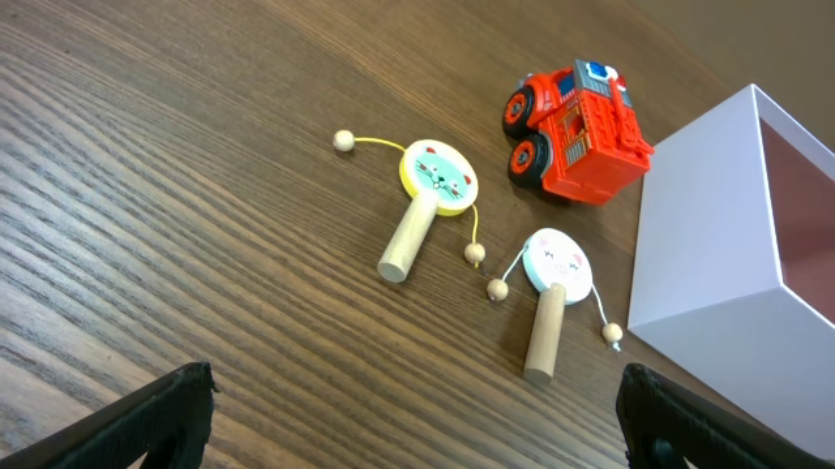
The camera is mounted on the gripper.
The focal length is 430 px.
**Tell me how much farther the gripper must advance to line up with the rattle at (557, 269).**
roughly 15.3 centimeters

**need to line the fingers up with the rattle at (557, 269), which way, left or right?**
right

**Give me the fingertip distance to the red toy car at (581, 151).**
roughly 19.2 centimeters

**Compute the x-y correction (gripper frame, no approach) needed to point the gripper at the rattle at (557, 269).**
8.6 centimeters right / 6.1 centimeters down

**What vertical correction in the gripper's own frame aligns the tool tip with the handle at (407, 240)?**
2.3 centimeters down

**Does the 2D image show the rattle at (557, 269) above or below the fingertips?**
above

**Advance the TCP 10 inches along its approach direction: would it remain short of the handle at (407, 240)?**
no

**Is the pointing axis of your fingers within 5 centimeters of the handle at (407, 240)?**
yes

